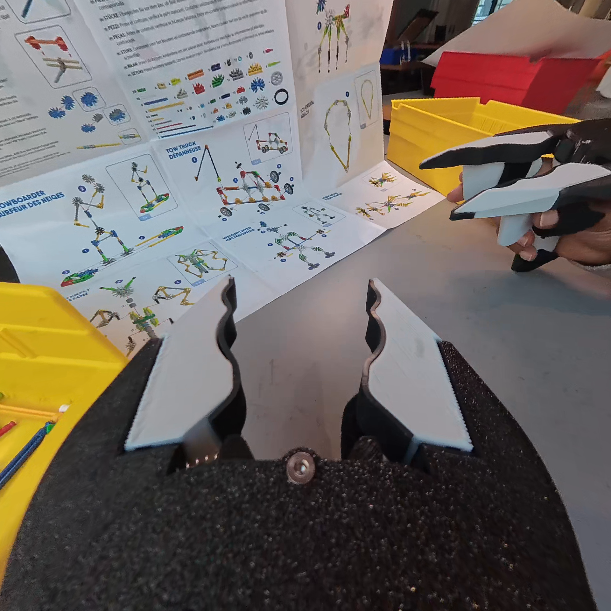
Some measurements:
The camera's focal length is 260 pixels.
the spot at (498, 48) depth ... 57.5 cm
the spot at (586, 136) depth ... 20.3 cm
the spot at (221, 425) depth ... 6.7 cm
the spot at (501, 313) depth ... 25.5 cm
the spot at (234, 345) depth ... 22.2 cm
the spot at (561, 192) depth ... 17.8 cm
